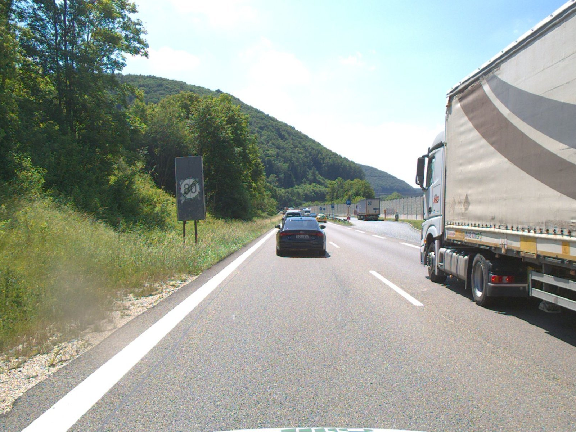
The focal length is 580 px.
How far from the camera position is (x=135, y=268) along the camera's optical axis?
15929mm

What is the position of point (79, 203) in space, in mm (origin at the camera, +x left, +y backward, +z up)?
(7957, -22273, 434)

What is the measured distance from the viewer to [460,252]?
37.9 ft

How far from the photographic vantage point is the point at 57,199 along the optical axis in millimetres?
21078

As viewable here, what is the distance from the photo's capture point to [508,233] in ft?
29.3

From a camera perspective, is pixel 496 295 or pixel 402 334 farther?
pixel 496 295

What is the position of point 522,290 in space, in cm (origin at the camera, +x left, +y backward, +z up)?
(-353, -871, -107)

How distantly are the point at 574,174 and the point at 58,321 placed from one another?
7247 millimetres

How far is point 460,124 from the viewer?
11500 millimetres

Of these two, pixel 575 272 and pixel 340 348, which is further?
pixel 575 272

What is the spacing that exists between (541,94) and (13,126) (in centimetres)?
1819

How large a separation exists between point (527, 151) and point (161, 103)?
68.5m

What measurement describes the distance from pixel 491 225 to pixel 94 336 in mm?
6390

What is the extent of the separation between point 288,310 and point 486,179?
4023mm

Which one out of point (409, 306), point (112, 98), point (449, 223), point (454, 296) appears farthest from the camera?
point (112, 98)

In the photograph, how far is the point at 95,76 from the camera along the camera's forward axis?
27.7 metres

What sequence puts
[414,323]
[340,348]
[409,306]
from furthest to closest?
[409,306]
[414,323]
[340,348]

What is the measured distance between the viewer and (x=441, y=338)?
7.28 m

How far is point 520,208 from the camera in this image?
8.49m

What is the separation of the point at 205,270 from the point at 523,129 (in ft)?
31.6

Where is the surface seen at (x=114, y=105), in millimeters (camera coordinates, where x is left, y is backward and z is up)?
(8748, -29418, 5315)

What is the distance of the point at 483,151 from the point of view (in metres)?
10.1

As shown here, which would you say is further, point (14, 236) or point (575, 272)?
point (14, 236)
